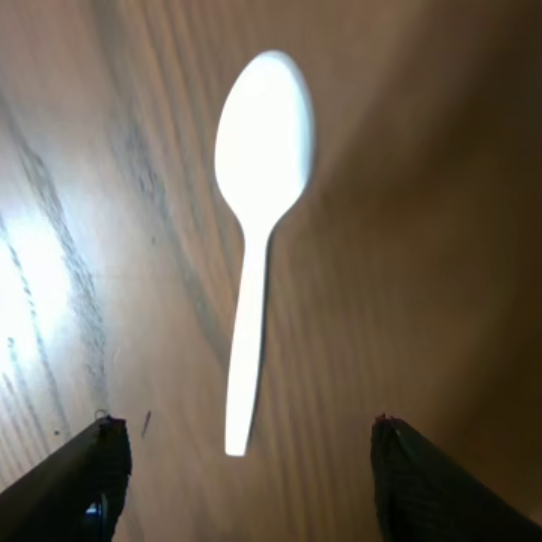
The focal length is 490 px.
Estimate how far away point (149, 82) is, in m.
0.18
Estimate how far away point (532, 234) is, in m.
0.20
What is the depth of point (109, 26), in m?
0.17
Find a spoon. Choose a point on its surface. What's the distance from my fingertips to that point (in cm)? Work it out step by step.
Where the fingertips would meet: pixel (240, 445), depth ≈ 9.5 cm
Spoon: pixel (265, 127), depth ≈ 18.0 cm
Ahead = object depth − fingertip depth = 18.0 − 9.5 = 8.5 cm
Right of the fingertips ≈ 0.8 cm
Down from the fingertips ≈ -8.7 cm
Total distance = √(ahead² + right² + down²) = √(8.5² + 0.8² + (-8.7)²) = 12.2 cm
